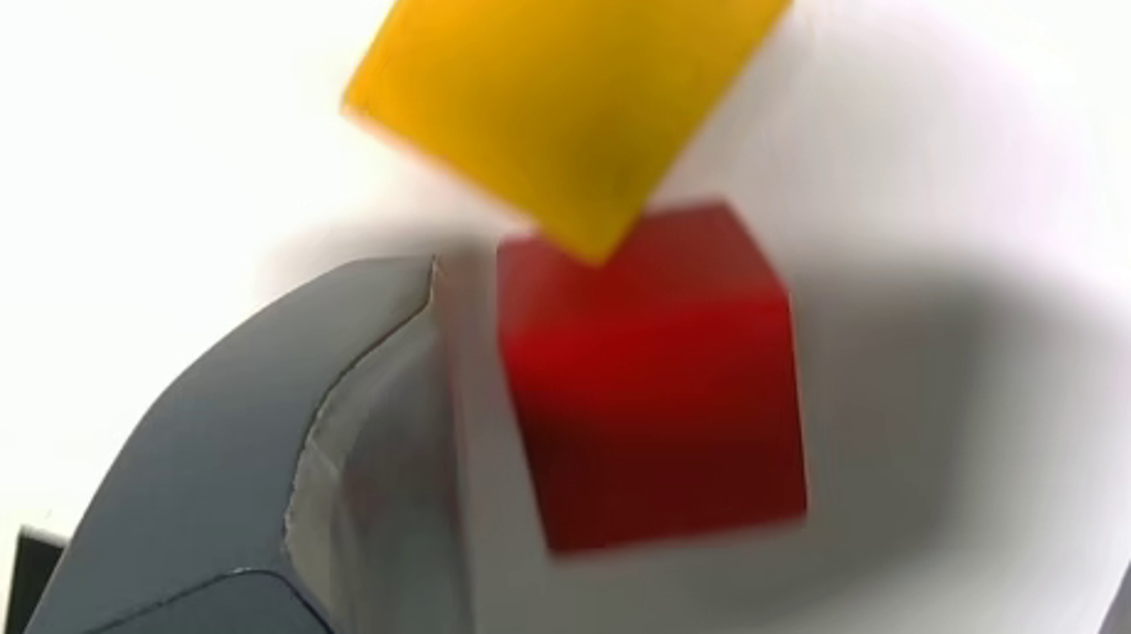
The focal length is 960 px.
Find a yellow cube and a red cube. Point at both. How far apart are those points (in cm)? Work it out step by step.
Yellow cube: pixel (564, 30), depth ≈ 11.1 cm
Red cube: pixel (650, 406), depth ≈ 13.0 cm
Offset in the image plane ≈ 4.7 cm
Depth offset = 13.0 − 11.1 = 1.9 cm
Straight-line distance = √(offset in the image plane² + depth offset²) = √(4.7² + 1.9²) = 5.1 cm
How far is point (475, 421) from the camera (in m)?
0.18
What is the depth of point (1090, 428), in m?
0.18
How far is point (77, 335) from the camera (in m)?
0.18
